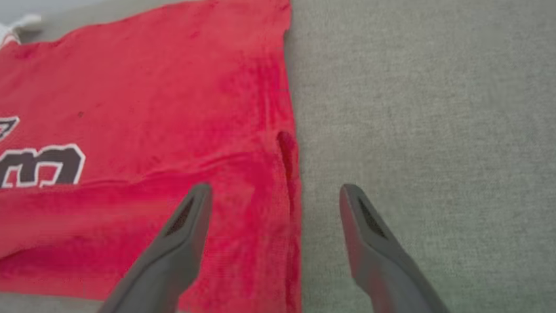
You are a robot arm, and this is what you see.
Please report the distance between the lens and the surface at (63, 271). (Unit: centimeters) About 18.4 cm from the camera.
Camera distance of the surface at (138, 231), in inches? Its depth is about 7.0 in.
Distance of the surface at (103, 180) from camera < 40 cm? Yes
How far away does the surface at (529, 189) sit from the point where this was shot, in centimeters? It's roughly 15.3 cm from the lens.
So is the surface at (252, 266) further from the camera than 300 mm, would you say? No
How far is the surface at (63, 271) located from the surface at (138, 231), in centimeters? Just about 5.3 cm.
